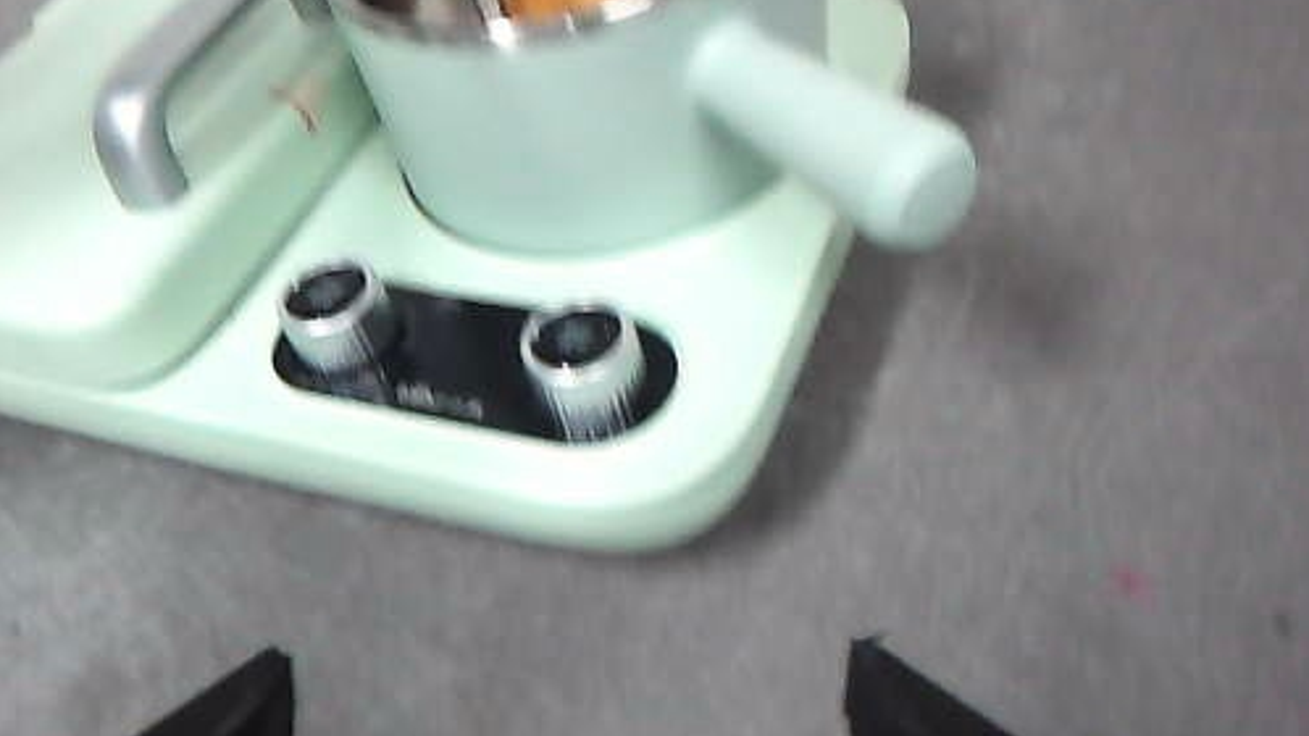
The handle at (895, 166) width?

2.7 cm.

